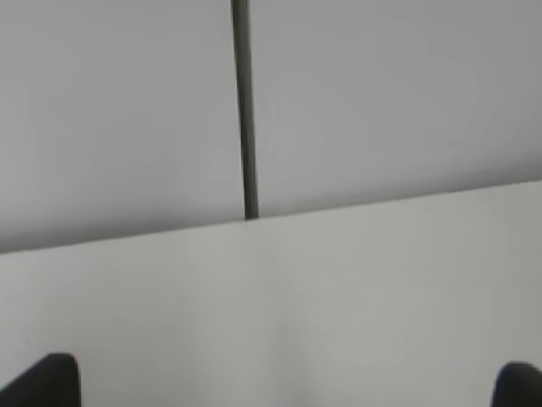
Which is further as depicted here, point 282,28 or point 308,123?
point 308,123

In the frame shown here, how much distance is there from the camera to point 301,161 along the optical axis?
0.371 metres

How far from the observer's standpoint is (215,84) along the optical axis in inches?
12.68

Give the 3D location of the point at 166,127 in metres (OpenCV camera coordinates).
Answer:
(-0.054, -0.040, 0.338)

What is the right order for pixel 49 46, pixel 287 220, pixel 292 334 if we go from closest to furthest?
pixel 49 46, pixel 292 334, pixel 287 220

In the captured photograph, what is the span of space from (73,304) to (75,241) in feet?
0.177

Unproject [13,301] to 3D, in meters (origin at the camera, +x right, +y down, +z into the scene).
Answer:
(-0.138, 0.053, 0.350)

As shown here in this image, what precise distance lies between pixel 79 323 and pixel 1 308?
0.144 ft

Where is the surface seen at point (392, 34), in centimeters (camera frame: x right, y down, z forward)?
(6.0, -8.3, 31.9)

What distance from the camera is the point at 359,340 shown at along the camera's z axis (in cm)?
33.2

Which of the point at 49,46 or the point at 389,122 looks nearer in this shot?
the point at 49,46

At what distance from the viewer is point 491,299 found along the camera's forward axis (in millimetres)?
348

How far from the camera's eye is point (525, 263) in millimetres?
363

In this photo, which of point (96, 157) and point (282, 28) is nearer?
point (282, 28)

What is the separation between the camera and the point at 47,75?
1.000 ft

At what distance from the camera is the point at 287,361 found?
0.324 meters

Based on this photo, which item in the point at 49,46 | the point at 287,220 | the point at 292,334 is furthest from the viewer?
the point at 287,220

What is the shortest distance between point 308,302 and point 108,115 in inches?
5.63

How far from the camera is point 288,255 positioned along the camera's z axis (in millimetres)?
369

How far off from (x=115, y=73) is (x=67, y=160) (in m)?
0.062

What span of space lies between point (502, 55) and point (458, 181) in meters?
0.094

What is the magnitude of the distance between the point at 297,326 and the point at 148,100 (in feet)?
0.457

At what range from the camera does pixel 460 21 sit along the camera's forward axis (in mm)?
321
